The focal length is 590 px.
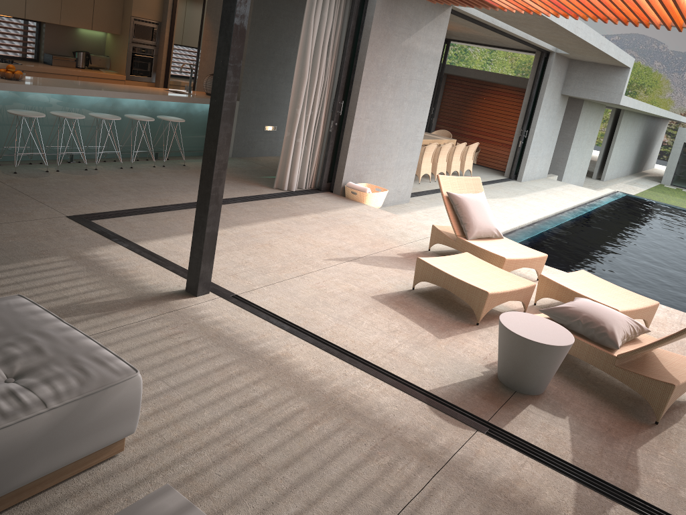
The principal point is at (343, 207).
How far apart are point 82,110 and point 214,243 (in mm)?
4159

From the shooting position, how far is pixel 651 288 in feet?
25.6

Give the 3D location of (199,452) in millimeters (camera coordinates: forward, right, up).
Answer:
(2631, -639, -1089)

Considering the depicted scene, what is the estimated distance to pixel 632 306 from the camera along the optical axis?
4.97m

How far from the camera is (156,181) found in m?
7.11

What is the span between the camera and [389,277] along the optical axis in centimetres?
540

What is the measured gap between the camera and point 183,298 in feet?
13.6

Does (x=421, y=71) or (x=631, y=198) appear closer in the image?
(x=421, y=71)

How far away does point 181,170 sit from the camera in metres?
7.90

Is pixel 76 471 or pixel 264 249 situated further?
pixel 264 249

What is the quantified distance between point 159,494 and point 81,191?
15.6ft

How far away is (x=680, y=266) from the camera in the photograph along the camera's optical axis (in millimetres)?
9342

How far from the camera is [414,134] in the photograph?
31.5ft

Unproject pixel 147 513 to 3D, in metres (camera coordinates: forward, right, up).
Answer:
(1.94, -0.64, -1.00)

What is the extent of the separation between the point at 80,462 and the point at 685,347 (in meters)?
4.83

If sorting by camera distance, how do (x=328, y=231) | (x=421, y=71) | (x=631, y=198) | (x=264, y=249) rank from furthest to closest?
(x=631, y=198), (x=421, y=71), (x=328, y=231), (x=264, y=249)

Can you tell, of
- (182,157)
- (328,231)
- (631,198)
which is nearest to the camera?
(328,231)

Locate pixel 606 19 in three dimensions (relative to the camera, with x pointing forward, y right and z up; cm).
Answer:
(675, 301, 215)

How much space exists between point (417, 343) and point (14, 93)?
210 inches

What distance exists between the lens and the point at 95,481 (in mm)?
2359

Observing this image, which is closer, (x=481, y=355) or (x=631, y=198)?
(x=481, y=355)

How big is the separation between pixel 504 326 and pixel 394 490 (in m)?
1.45

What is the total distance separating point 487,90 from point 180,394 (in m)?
18.6
